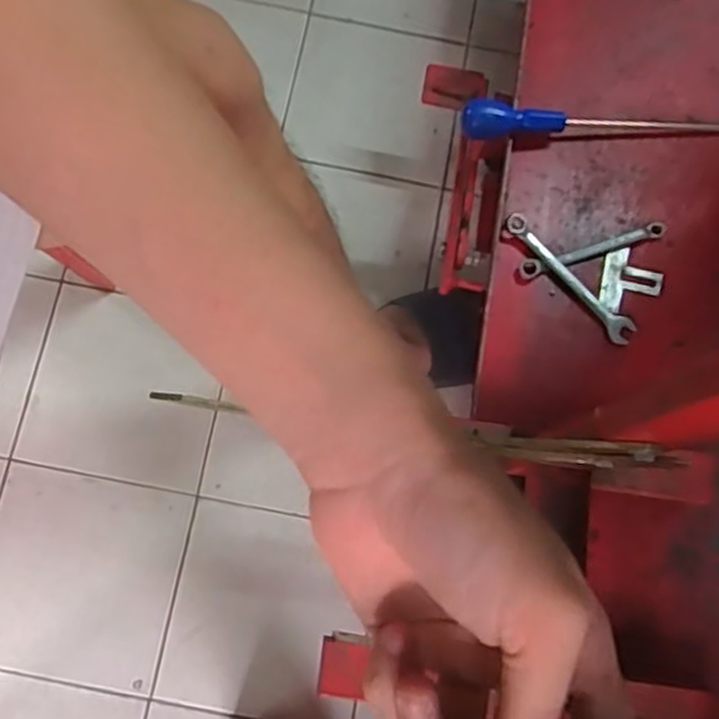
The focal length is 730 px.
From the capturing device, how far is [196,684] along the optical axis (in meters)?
0.721

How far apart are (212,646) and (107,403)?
10.84 inches

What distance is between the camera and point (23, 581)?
737mm

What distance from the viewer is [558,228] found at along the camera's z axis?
2.162ft

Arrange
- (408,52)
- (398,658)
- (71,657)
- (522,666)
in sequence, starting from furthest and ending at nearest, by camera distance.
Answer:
(408,52), (71,657), (398,658), (522,666)

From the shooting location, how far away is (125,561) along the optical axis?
2.441 ft

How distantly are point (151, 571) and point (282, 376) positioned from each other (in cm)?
58.1

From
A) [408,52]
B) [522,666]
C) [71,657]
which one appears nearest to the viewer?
[522,666]

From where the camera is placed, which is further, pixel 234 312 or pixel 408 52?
pixel 408 52

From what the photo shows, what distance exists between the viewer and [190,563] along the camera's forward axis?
0.745 metres

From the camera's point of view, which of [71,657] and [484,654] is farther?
[71,657]

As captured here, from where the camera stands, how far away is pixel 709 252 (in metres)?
0.650

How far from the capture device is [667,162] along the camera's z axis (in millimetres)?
669

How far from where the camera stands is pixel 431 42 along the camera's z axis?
35.02 inches

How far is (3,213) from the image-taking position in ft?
1.030

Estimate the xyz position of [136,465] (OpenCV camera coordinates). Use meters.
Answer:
(-0.235, 0.112, 0.769)

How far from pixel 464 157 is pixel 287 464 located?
35.7 centimetres

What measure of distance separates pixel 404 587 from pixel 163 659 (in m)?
0.572

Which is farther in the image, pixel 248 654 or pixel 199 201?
pixel 248 654

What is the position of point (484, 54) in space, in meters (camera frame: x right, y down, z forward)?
(0.150, -0.368, 0.887)

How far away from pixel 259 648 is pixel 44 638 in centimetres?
21.4

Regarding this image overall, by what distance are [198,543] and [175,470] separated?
0.262ft

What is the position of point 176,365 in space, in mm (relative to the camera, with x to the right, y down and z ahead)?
(-199, 7, 793)
